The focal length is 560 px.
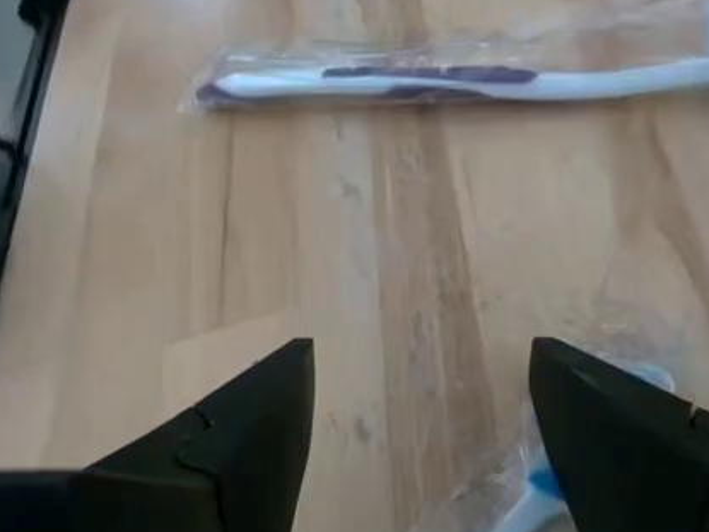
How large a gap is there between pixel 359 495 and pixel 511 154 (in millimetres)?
82

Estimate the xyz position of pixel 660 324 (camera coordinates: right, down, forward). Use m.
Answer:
(0.057, 0.011, 0.100)

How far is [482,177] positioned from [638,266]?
0.040m

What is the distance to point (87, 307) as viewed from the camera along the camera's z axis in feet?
0.588

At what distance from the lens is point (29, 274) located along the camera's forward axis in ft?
0.659

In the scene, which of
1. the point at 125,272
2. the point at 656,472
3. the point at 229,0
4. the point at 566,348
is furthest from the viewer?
the point at 229,0

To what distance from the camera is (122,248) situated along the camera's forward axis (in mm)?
180

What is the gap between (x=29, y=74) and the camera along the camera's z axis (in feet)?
0.846

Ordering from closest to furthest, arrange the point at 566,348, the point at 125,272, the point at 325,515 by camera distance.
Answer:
the point at 566,348, the point at 325,515, the point at 125,272

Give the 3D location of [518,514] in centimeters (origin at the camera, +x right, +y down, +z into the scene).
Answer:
(3.0, 4.5, 10.0)

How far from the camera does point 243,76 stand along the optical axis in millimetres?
172

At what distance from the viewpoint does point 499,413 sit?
108 mm

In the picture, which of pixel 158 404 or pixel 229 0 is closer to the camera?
pixel 158 404

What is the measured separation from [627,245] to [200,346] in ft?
0.355

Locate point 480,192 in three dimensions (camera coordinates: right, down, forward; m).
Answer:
(0.029, -0.017, 0.127)

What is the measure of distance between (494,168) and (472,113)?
1.8 cm

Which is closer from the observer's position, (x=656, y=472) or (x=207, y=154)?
(x=656, y=472)

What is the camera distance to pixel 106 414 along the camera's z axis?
15.9 centimetres

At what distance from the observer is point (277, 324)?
0.141 m

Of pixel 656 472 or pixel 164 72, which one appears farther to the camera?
pixel 164 72

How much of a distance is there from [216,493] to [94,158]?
0.183 metres

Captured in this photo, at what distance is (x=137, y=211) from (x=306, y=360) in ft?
0.375

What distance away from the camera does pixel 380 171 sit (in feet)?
0.468
